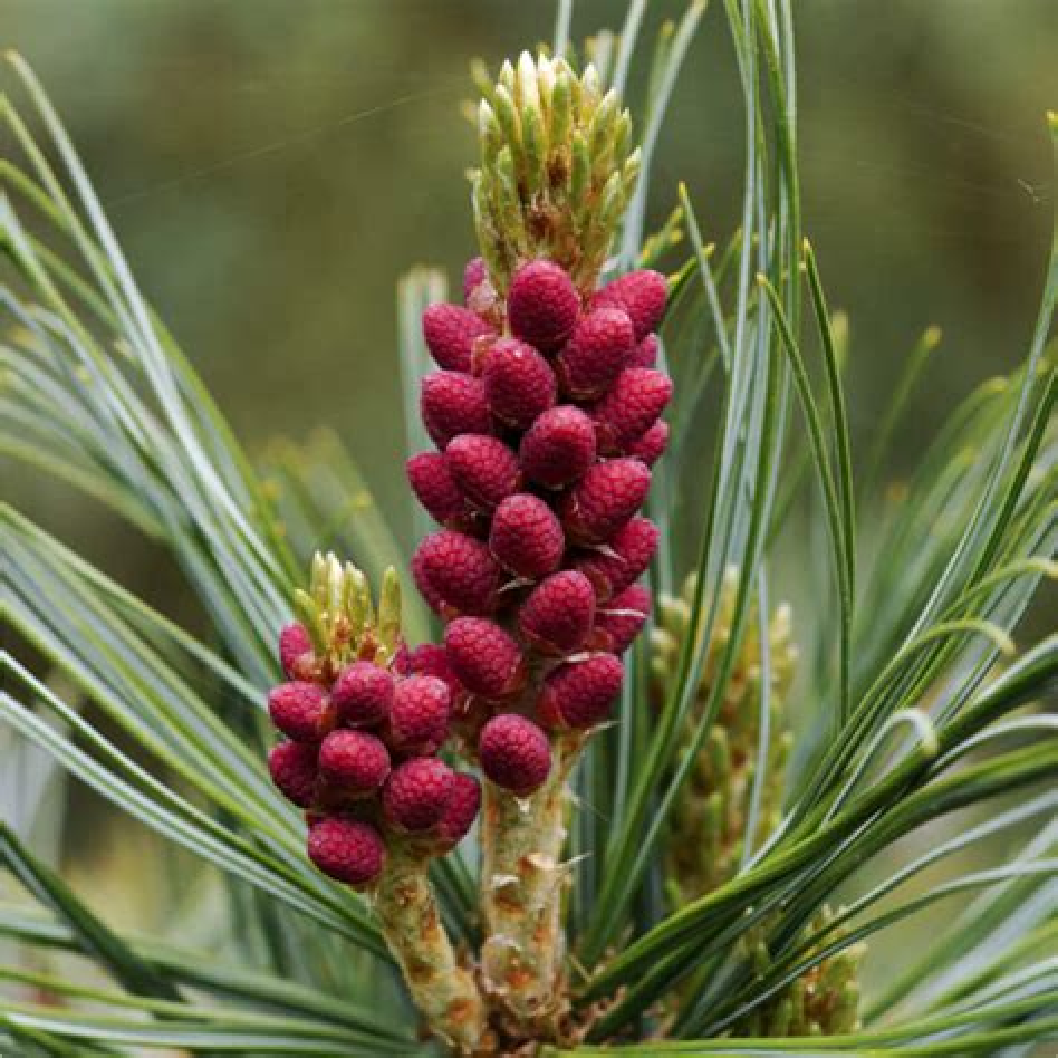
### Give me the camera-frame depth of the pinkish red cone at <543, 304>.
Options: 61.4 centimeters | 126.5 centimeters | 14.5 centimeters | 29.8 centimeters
29.8 centimeters

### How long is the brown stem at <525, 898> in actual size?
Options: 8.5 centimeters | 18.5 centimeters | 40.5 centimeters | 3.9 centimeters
3.9 centimeters

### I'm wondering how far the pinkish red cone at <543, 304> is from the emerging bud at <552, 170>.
1.9 centimeters

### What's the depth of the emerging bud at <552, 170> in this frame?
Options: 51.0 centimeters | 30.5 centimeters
30.5 centimeters

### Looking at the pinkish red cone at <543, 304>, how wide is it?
0.9 centimeters

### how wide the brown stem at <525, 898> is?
1.0 centimeters

